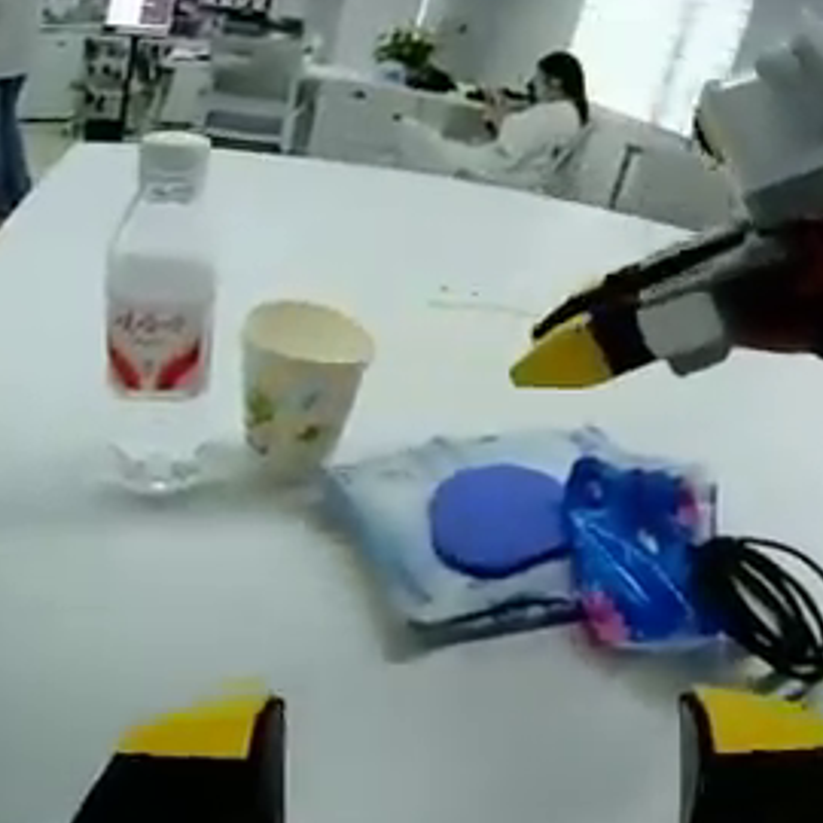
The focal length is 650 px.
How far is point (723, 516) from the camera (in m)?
0.439
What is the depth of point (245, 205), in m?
0.739
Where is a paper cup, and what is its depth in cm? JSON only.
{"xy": [294, 391], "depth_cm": 30.8}
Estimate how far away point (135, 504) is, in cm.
29.6
